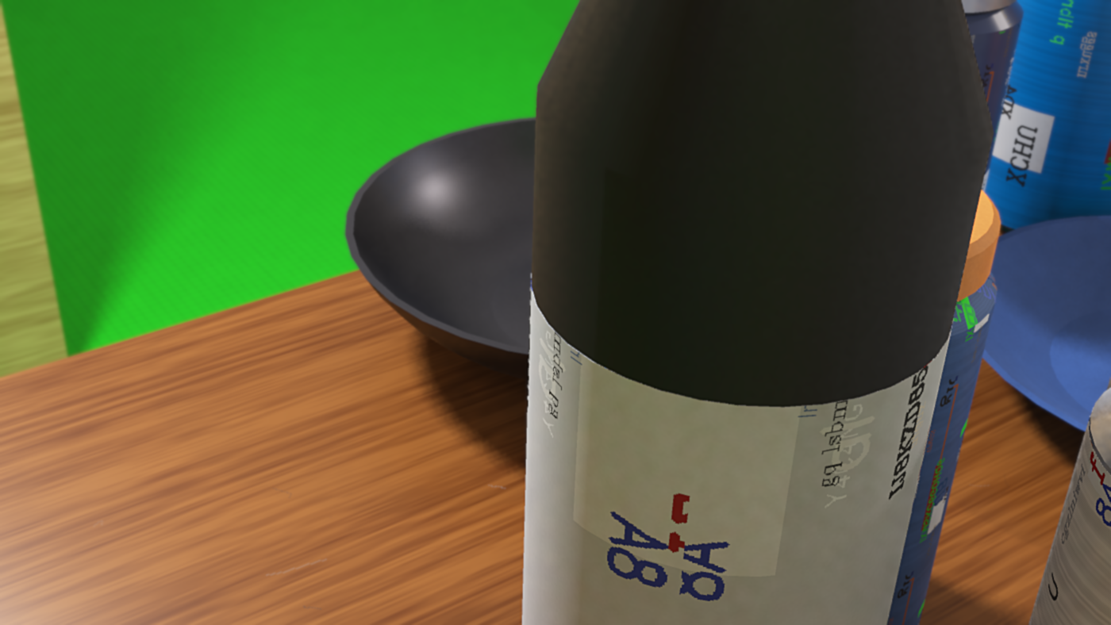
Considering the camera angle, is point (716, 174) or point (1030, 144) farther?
point (1030, 144)

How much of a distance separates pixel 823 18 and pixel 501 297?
1.096 feet

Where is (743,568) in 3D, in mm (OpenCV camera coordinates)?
(32, 44, 238)

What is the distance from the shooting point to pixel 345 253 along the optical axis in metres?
2.162

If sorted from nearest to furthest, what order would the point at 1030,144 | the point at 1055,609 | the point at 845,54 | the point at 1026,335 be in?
the point at 845,54 → the point at 1055,609 → the point at 1026,335 → the point at 1030,144

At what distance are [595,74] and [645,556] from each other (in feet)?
0.278

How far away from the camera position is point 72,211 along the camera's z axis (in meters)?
2.250

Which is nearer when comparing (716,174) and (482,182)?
(716,174)

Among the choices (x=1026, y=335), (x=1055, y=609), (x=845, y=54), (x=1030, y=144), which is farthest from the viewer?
(x=1030, y=144)

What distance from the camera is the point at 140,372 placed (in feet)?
1.580

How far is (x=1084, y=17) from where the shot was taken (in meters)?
0.525

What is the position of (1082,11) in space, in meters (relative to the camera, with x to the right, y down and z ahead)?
(0.200, -0.114, 0.525)

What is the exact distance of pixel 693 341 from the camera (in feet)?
0.708

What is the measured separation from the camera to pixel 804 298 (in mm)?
209

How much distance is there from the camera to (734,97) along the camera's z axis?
199mm

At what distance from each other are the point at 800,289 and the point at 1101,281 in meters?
0.373

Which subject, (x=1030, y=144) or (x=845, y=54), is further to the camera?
(x=1030, y=144)

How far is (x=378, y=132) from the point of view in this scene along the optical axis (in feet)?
8.330

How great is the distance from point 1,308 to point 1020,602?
1.584 metres

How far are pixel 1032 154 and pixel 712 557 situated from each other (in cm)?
37.8

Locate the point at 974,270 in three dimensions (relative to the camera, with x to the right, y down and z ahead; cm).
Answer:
(9.4, -1.0, 31.0)

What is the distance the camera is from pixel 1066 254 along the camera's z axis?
540 mm

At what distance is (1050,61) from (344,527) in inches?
12.91
